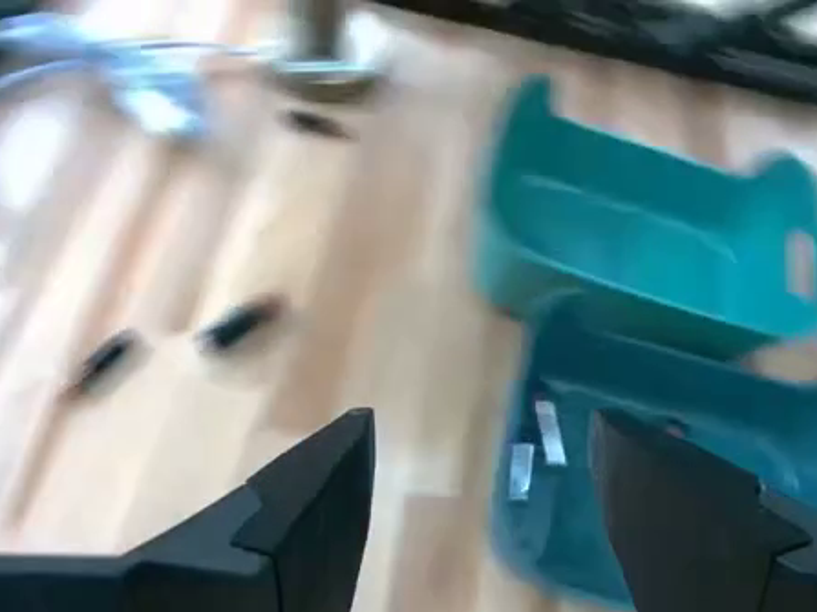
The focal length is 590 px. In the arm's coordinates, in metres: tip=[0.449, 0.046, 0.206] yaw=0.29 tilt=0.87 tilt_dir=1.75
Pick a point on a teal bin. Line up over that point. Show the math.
Teal bin: at (686, 243)
Spot straight below the gripper: (403, 579)
Gap right in the image ≈ 0.194 m
Gap up in the image ≈ 0.225 m
Image right, in the arm's axes = (cos(yaw), sin(yaw)) = (cos(0.29), sin(0.29)) = (0.958, 0.286)
Image up, in the arm's axes = (-sin(yaw), cos(yaw)) = (-0.286, 0.958)
Move = gap right × image right + gap up × image up = 0.194 × (0.958, 0.286) + 0.225 × (-0.286, 0.958) = (0.122, 0.271) m
Goal = tip + move = (0.449, 0.046) + (0.122, 0.271) = (0.571, 0.317) m
Length of the move = √(0.122² + 0.271²) = 0.297 m
Lined up before moving (within 0.02 m)? 0.297 ≥ 0.02, so no
